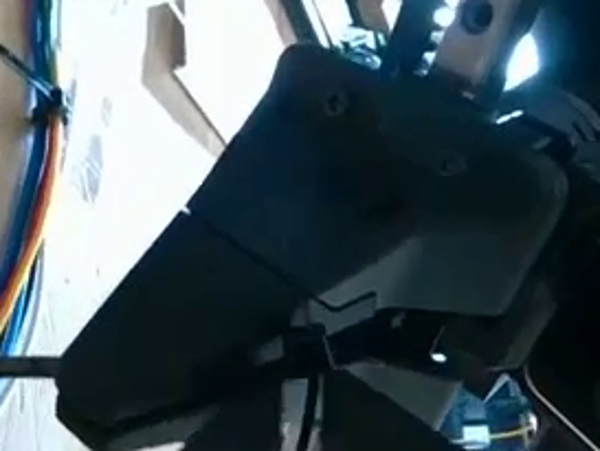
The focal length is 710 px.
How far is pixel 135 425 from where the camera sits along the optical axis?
0.091 m

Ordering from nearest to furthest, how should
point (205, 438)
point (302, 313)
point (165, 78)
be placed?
1. point (205, 438)
2. point (302, 313)
3. point (165, 78)

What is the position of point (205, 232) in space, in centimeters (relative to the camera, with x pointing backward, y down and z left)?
(-11.5, 0.1, 1.5)

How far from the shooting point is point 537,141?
133mm

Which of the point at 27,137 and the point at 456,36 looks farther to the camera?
the point at 27,137

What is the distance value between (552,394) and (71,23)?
0.229 m

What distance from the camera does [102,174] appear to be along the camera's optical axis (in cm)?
27.7

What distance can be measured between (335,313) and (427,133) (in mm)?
37

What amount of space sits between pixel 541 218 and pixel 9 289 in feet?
0.496

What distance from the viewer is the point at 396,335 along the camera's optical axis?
140mm

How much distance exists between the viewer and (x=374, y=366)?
0.135 m

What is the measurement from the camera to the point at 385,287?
0.120 metres

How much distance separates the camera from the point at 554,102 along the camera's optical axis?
0.143 meters

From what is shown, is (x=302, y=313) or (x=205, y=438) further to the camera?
(x=302, y=313)

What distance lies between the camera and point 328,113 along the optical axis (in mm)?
134

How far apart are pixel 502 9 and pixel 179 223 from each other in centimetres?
6.8

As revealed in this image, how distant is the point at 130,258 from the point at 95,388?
0.195 metres

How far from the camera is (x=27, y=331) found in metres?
0.209

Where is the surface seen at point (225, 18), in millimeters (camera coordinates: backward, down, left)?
(-480, -135, 50)

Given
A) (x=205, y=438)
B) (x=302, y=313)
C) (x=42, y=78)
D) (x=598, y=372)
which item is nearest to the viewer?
(x=205, y=438)

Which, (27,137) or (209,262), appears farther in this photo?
(27,137)

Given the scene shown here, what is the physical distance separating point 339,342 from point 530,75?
6.6 centimetres

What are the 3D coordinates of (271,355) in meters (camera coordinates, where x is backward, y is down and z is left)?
(-0.106, 0.019, 0.004)
